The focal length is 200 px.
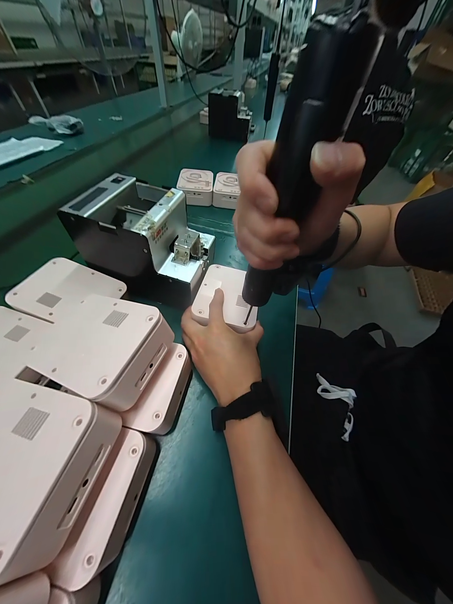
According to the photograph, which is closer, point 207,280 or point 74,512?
point 74,512

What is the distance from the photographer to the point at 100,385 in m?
0.166

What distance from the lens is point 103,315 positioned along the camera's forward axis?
0.225 meters

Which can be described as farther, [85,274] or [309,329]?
[309,329]

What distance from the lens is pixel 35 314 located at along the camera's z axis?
269mm

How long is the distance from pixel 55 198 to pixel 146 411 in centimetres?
80.9

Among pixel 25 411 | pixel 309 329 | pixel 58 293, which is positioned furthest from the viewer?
pixel 309 329

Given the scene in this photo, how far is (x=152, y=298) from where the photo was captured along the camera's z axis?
356mm

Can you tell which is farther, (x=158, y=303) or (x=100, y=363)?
(x=158, y=303)

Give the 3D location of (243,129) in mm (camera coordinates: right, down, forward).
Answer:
(77, -770, 894)

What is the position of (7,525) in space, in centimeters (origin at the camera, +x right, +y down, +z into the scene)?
(-13.3, 13.6, 12.1)

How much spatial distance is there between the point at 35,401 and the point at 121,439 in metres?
0.083

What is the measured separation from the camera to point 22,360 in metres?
0.207

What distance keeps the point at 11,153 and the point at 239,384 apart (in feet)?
3.481

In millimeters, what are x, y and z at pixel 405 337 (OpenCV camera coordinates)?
(1161, 232, 1296)

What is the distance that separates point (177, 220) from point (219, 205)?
0.867 ft

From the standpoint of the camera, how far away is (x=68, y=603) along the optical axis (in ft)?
0.458

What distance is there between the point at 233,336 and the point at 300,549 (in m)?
0.183

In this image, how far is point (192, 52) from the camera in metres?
1.825

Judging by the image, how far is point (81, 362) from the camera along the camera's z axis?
0.187 meters

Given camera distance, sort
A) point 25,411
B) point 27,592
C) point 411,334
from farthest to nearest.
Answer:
point 411,334 → point 25,411 → point 27,592

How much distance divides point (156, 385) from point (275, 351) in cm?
20.3

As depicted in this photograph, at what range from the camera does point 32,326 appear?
25.6 centimetres
